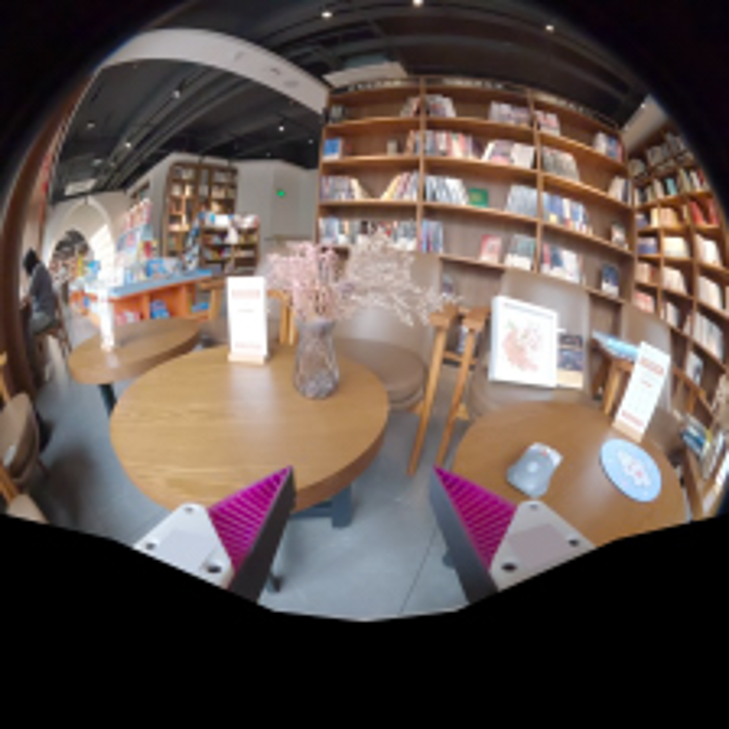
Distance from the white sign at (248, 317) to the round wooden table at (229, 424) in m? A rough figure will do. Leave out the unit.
0.3
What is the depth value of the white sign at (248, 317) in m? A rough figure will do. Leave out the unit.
0.6
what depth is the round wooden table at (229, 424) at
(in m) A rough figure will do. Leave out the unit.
0.4
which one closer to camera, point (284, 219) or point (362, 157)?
point (362, 157)
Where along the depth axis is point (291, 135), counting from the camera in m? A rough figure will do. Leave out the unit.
3.4
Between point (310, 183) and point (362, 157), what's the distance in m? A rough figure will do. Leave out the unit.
4.0
